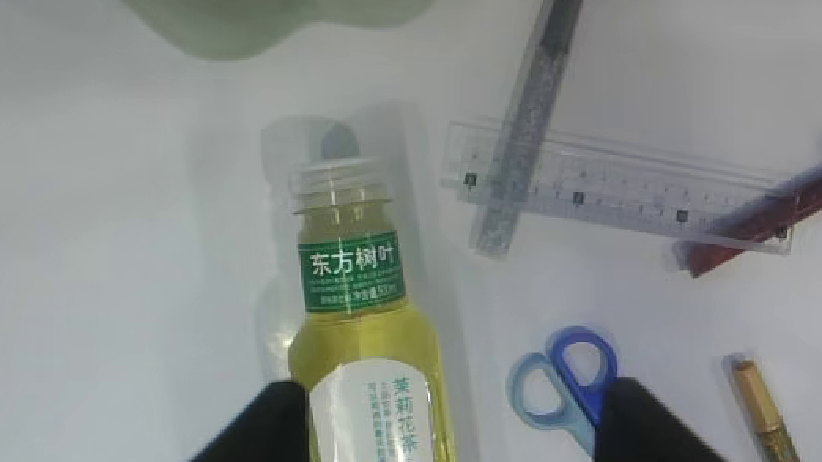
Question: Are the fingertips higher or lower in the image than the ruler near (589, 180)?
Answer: The fingertips are lower in the image.

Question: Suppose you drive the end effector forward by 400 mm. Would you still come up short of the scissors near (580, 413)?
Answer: Nope

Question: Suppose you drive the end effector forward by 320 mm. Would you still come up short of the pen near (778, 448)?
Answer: Nope

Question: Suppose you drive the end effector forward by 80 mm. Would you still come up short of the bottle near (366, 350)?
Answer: Yep

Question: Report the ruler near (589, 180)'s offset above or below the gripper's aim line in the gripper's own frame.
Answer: The gripper's vertical error to the ruler near (589, 180), expressed in its own frame, is 35 mm down.

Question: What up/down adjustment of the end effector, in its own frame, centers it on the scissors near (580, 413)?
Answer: The up/down offset of the scissors near (580, 413) from the tool axis, in the tool frame, is 136 mm down.

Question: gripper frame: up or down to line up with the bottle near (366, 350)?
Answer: To aim directly at the bottle near (366, 350), the end effector must shift, in its own frame, down.

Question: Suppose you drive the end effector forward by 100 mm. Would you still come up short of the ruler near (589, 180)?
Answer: Yep

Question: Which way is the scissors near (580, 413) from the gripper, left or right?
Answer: With respect to the fingers, the scissors near (580, 413) is located on the right.

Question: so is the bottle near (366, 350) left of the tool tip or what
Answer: Yep

